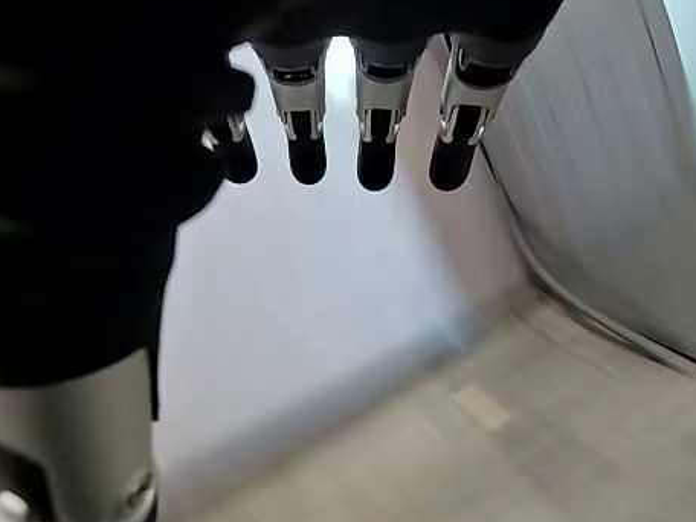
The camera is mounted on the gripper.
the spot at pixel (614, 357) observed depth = 36.0 in.
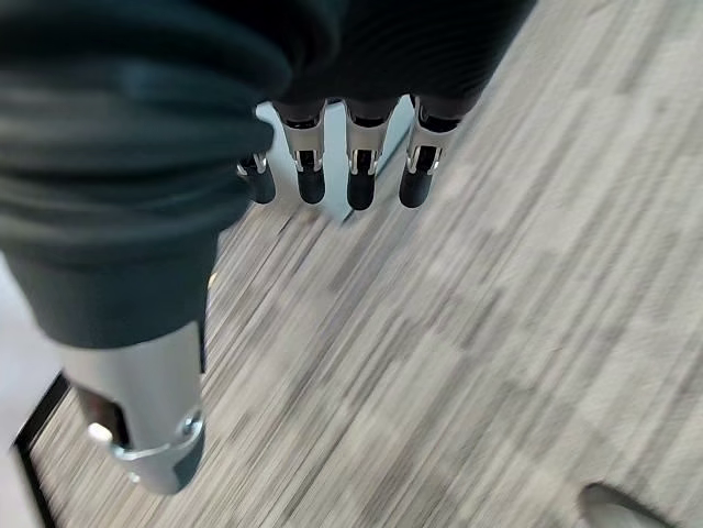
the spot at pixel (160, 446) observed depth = 2.8 in.
